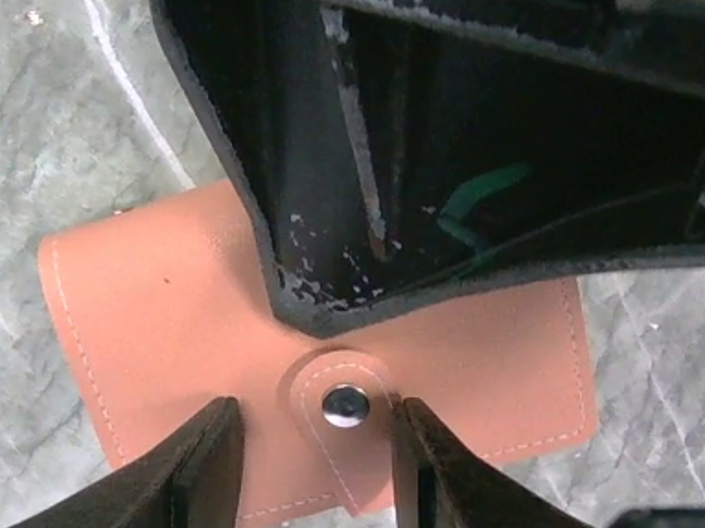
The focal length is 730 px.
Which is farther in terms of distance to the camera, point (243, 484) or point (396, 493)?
point (243, 484)

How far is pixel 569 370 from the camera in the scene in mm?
150

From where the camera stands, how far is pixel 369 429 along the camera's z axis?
14.9 cm

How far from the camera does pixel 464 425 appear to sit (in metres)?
0.15

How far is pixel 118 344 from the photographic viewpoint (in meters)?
0.14

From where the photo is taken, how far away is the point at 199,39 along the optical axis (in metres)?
0.09

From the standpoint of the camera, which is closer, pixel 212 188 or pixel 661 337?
pixel 212 188

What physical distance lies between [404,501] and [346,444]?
3.2cm

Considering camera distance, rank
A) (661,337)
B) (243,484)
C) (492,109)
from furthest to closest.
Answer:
(661,337), (243,484), (492,109)

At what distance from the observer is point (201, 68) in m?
0.09

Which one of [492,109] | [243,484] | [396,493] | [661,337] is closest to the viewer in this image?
[492,109]

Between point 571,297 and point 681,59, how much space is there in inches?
3.86

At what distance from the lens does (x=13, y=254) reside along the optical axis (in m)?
0.16

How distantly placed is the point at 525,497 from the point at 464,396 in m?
0.06

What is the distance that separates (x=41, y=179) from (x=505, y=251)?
0.11 metres

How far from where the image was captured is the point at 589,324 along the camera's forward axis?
6.86 inches

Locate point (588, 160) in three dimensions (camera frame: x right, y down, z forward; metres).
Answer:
(0.027, -0.012, 0.084)

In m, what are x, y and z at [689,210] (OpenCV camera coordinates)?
(0.035, -0.005, 0.075)

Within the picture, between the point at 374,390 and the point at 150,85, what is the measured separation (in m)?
0.08

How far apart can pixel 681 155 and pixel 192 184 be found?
108mm

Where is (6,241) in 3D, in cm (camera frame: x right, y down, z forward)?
(-7.7, -0.5, 16.0)

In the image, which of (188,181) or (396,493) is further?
(188,181)

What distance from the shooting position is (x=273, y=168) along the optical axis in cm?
11.1
